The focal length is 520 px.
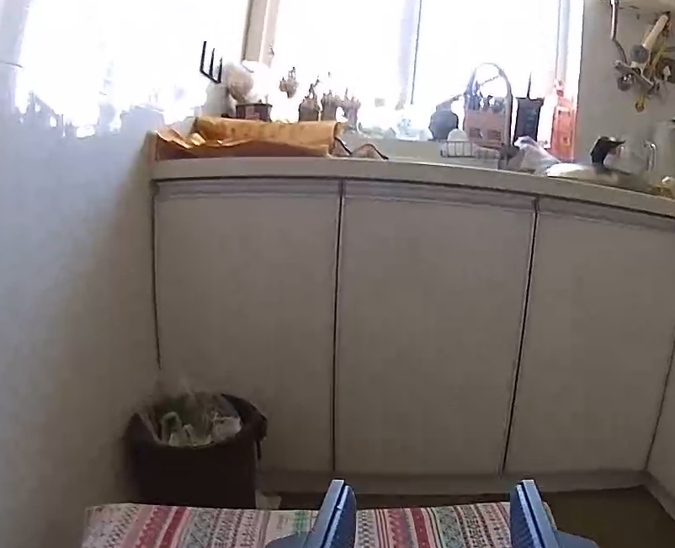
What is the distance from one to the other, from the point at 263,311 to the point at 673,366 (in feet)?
3.093

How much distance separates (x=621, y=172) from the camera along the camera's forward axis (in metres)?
1.131

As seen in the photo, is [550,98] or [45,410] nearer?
[45,410]

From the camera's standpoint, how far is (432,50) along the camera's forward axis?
160.1 cm

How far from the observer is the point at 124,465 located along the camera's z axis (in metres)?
0.878

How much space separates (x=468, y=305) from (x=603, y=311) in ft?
1.011

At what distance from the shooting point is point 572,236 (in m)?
1.008

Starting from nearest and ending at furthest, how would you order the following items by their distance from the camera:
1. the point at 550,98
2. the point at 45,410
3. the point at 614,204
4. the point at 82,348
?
1. the point at 45,410
2. the point at 82,348
3. the point at 614,204
4. the point at 550,98

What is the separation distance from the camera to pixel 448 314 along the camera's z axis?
104.6 centimetres

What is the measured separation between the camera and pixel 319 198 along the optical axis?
3.354 ft

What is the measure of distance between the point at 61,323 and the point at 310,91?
3.584 feet

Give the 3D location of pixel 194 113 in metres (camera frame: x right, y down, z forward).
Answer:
(-0.373, -0.417, 1.256)

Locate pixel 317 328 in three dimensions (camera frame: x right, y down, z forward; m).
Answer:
(-0.041, 0.111, 1.062)

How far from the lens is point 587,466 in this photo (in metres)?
1.095

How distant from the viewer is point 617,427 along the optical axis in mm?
1072

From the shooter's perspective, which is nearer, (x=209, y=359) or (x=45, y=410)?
(x=45, y=410)

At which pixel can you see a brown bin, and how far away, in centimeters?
(197, 456), 83.3 centimeters

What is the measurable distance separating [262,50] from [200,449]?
128.4 cm
